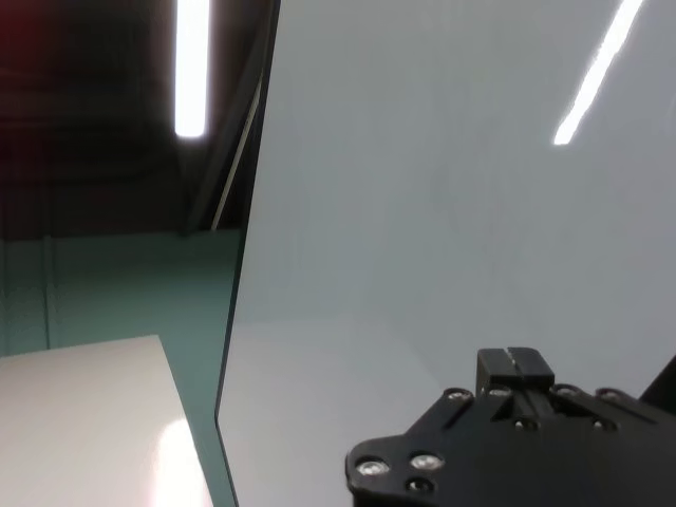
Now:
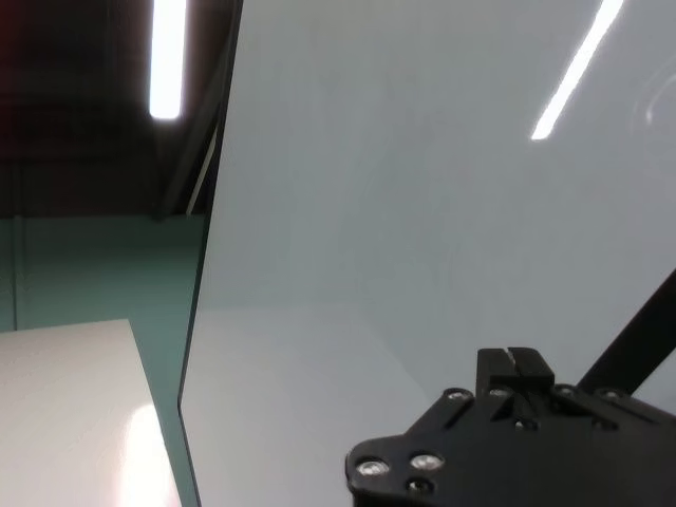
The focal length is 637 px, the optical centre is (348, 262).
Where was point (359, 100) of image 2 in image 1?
[403, 109]
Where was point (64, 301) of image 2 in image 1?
[95, 319]
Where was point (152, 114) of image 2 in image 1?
[177, 133]
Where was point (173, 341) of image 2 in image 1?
[203, 356]
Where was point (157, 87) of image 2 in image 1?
[182, 106]
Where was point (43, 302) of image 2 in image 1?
[75, 321]
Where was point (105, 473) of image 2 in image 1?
[140, 489]
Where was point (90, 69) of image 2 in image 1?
[115, 90]
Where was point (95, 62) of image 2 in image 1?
[120, 84]
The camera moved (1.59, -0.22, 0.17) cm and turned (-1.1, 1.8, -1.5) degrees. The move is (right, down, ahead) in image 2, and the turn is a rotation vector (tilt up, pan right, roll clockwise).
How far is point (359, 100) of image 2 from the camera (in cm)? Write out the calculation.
Same point in image 1: (403, 109)
Lens distortion: small
With the camera's turn undone = (403, 109) rotated by (1.1, -1.8, 1.5) degrees = (387, 98)
Parallax in x = 387 − 359 = 28 px
Pixels from centre = 387 − 348 = 39 px
Depth = (focal length × move right − pixels from centre × move ahead) ÷ parallax = (637 × 1.59 − 39 × 0.17) ÷ 28 = (1012.83 − 6.63) ÷ 28 = 1006.2 ÷ 28 = 35.9 cm
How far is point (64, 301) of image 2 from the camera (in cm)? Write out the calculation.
Same point in image 1: (95, 319)
Lens distortion: small
With the camera's turn undone = (95, 319) rotated by (1.1, -1.8, 1.5) degrees = (71, 300)
Parallax in x = 71 − 64 = 7 px, too small to triangulate
Depth ≈ 188.2 cm
